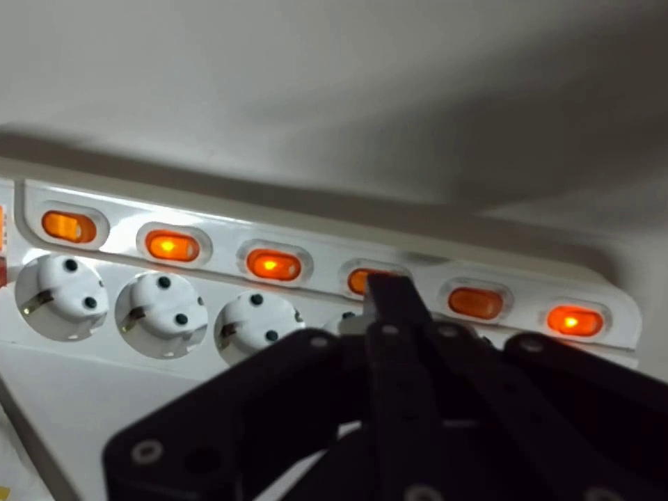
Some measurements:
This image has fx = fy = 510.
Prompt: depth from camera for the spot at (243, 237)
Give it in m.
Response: ~0.203m

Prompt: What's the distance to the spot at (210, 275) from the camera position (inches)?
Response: ~8.2in

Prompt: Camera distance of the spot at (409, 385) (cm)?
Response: ~9.9cm

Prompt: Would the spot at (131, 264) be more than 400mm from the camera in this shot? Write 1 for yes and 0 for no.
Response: 0

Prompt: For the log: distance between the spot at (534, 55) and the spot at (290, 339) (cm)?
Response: ~17.7cm

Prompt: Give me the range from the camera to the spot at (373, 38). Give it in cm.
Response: ~22.1cm

